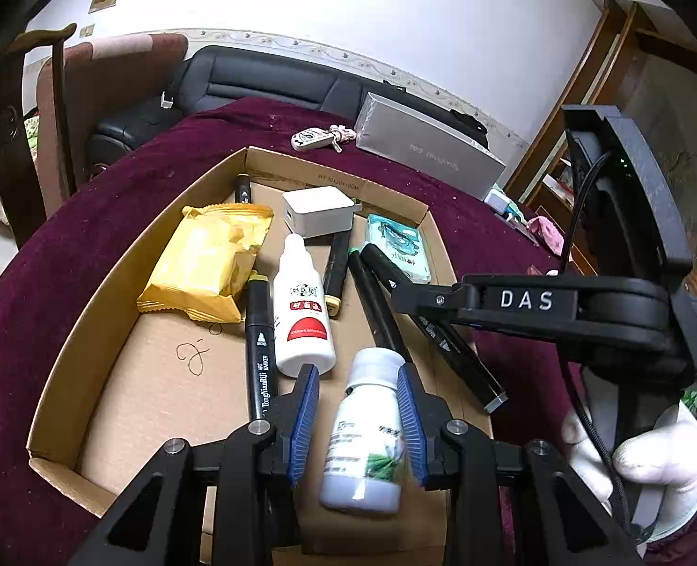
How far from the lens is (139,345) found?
0.119 m

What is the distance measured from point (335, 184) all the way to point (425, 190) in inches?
8.86

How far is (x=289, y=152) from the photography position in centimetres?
36.0

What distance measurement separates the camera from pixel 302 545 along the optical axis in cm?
8.2

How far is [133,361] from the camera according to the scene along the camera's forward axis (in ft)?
0.366

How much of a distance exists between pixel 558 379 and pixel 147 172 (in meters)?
0.469

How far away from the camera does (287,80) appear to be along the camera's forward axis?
1123 mm

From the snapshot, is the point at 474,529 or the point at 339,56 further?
the point at 339,56

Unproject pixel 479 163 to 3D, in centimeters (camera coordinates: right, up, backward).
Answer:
(24.6, 23.2, -47.2)

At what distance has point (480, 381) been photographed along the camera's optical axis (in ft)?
0.436

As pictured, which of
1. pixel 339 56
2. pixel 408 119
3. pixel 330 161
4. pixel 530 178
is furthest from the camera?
pixel 530 178

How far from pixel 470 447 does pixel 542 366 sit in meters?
0.244

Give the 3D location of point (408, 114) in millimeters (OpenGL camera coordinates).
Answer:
(100, 286, -419)

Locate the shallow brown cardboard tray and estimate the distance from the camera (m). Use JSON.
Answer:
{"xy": [120, 284], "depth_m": 0.110}

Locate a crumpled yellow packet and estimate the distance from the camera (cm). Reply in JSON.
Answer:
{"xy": [204, 265], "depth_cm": 13.1}

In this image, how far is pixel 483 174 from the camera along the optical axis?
0.489 m

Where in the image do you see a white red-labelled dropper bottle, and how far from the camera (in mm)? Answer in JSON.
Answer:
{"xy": [303, 312], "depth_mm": 137}

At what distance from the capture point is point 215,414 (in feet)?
0.369

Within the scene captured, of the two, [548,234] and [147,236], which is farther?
[548,234]

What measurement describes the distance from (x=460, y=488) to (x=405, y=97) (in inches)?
65.33
